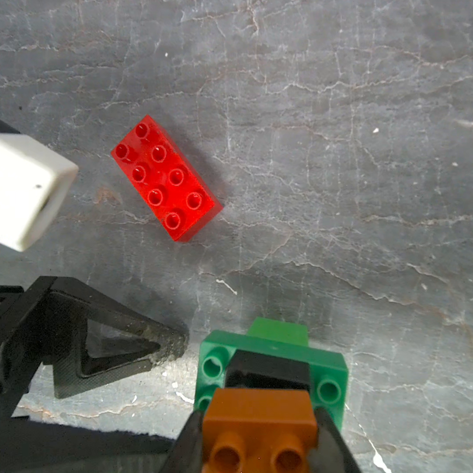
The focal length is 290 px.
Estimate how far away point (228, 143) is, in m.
0.183
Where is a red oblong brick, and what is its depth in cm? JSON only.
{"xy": [167, 177], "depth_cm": 16.9}
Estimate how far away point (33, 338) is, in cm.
14.4
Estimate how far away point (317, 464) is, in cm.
7.4
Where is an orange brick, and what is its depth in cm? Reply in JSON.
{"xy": [258, 453], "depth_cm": 7.9}
